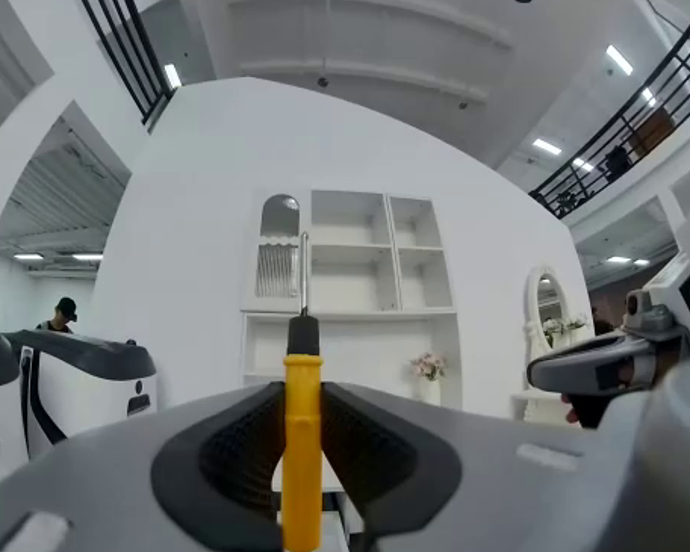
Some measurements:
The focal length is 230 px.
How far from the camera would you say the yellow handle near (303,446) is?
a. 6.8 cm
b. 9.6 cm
b. 9.6 cm

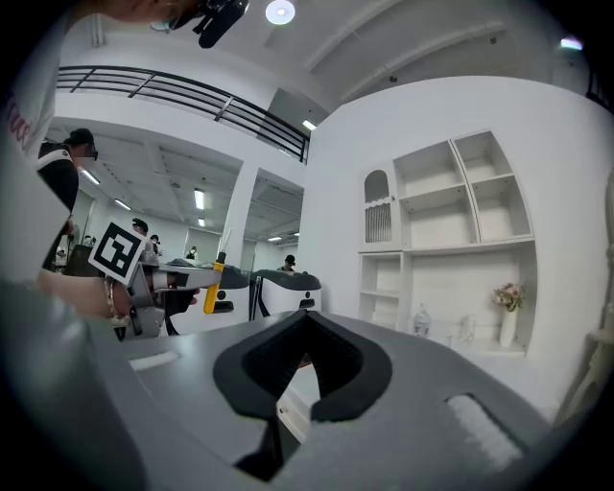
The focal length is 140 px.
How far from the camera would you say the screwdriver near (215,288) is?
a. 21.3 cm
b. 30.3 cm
a. 21.3 cm

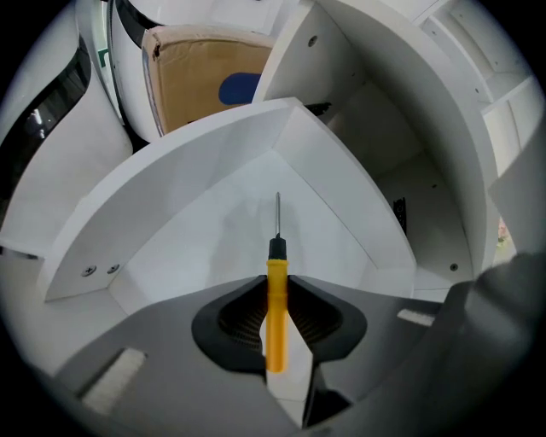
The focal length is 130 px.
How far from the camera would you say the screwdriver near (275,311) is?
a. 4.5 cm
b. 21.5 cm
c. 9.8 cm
c. 9.8 cm

